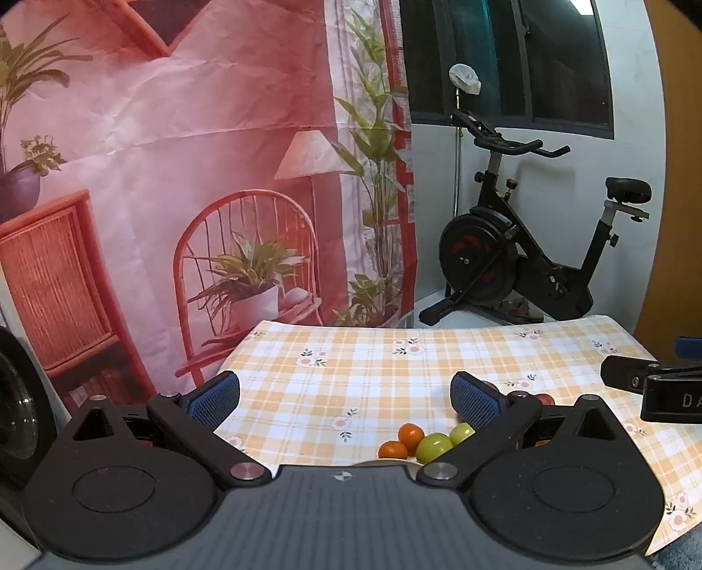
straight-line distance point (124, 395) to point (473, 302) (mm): 1583
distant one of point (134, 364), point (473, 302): point (473, 302)
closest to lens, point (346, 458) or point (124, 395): point (346, 458)
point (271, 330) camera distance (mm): 741
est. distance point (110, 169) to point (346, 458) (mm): 626
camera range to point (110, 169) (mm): 453
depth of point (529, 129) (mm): 1340
